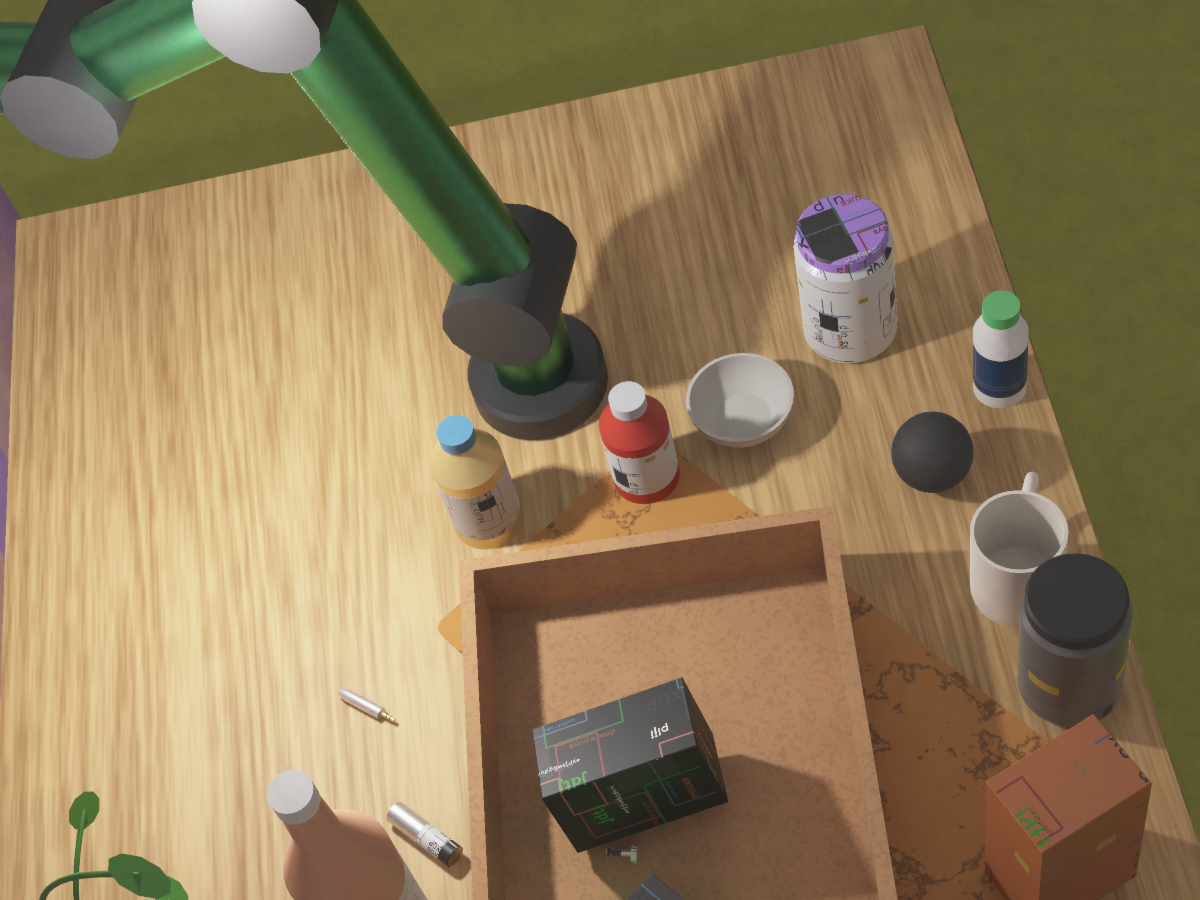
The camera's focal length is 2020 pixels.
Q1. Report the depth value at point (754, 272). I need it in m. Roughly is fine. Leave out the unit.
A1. 1.8

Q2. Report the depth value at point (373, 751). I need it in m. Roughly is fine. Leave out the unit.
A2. 1.6

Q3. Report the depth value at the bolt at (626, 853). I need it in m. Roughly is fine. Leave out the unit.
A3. 1.5

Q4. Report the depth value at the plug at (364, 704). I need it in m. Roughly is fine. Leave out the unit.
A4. 1.6

